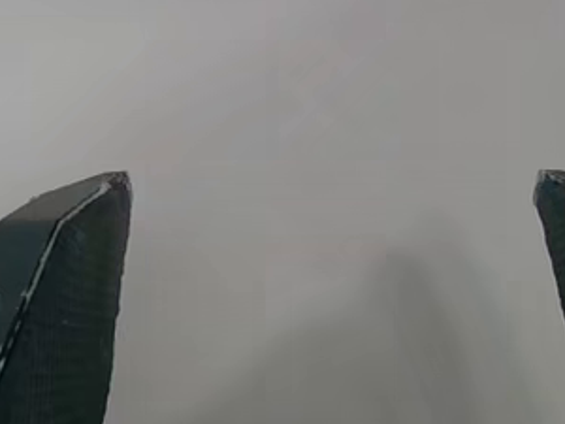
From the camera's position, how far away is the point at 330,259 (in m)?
0.126

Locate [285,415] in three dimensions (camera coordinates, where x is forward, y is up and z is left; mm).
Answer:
(111, -29, 0)

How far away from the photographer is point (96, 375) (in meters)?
0.086

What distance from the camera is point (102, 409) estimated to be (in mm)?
88

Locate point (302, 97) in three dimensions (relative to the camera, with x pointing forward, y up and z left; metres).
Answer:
(0.148, 0.023, -0.004)

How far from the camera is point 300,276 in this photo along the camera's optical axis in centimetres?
12.4

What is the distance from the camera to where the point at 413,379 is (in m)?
0.113

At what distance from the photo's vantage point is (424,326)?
0.118 metres

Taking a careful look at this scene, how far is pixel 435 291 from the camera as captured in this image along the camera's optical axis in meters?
0.121

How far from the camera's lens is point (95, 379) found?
8.5 cm

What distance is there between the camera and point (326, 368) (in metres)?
0.115

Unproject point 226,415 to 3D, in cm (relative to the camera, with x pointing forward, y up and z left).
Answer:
(11.1, -2.9, 0.8)
